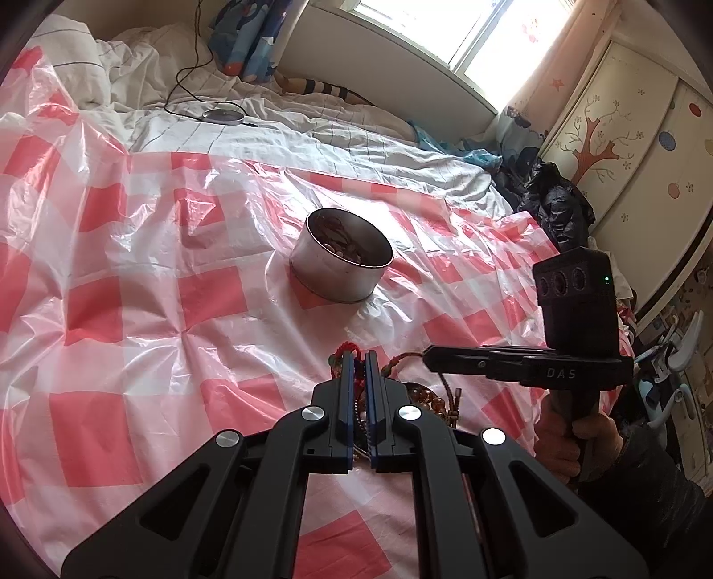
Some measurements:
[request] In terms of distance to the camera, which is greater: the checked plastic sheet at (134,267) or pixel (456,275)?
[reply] pixel (456,275)
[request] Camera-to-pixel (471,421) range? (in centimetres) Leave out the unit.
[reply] 21.8
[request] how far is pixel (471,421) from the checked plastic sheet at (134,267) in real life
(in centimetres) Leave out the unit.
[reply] 32.2
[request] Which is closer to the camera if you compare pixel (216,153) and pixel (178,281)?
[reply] pixel (178,281)
